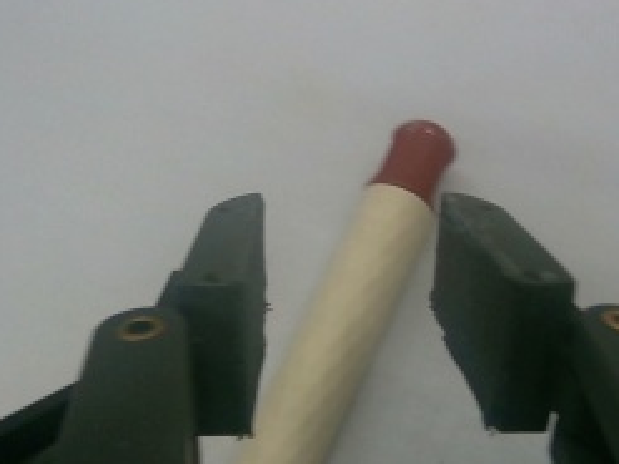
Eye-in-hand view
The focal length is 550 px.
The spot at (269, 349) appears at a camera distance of 16.3 centimeters.
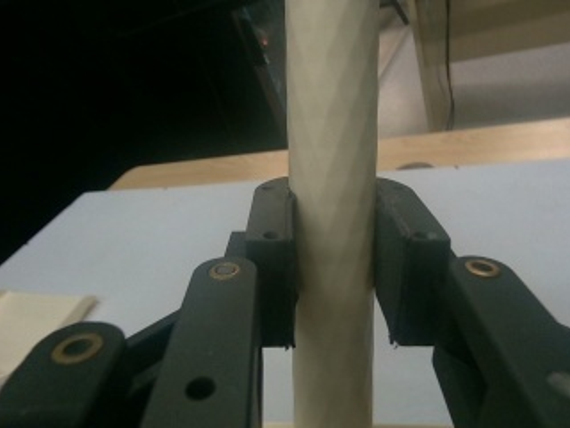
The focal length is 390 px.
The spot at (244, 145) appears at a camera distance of 158.8 centimeters.
